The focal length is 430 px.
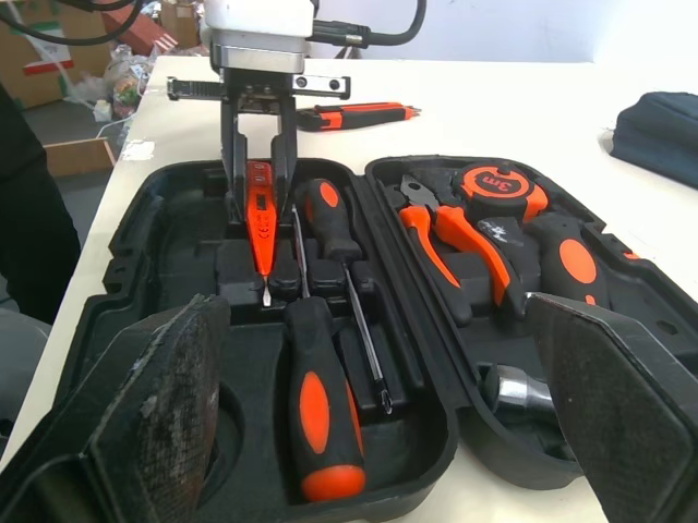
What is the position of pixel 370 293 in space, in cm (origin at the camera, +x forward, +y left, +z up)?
(22.2, -0.9, -1.5)

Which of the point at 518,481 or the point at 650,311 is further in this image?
the point at 650,311

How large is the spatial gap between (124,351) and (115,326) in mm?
144

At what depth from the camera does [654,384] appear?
60 mm

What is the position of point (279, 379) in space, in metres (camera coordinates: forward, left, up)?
(0.177, 0.030, -0.048)

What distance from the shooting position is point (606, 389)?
70 mm

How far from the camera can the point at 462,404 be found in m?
0.17

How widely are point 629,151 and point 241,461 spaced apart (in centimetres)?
47.4

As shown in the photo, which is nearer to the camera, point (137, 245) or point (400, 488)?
point (400, 488)

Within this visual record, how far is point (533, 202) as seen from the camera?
29.2 centimetres

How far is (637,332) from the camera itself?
69mm

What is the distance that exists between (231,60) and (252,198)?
83mm

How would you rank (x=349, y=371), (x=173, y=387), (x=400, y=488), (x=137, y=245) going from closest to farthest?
(x=173, y=387)
(x=400, y=488)
(x=349, y=371)
(x=137, y=245)

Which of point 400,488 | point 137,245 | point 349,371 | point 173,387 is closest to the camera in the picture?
point 173,387

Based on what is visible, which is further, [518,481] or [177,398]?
[518,481]

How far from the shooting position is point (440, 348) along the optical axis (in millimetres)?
188

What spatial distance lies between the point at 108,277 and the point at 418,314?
0.15 metres

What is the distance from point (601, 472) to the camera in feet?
0.23

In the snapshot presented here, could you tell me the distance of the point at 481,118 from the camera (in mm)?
509

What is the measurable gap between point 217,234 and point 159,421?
0.717ft

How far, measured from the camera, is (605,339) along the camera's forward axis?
0.229 ft

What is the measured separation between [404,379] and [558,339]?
105 mm

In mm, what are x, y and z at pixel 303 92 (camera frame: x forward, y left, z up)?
(247, 28, 99)
